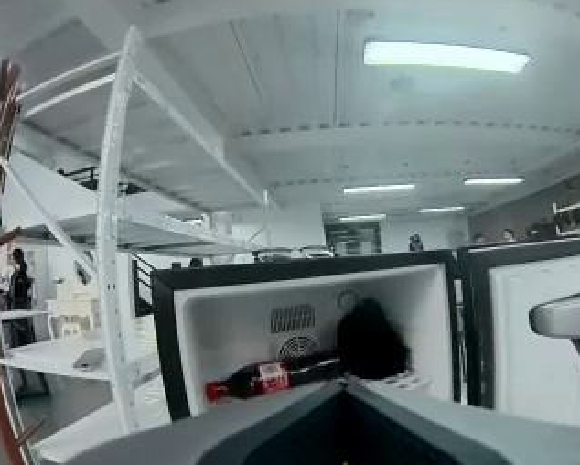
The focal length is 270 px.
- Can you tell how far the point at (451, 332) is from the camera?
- 371 mm, roughly.
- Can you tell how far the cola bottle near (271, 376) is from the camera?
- 407 mm, roughly.
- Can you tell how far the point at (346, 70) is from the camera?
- 2179 mm, roughly.
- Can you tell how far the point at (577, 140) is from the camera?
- 2713 mm, roughly.
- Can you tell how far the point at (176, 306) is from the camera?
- 268 mm, roughly.
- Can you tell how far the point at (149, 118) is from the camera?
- 1001 mm, roughly.
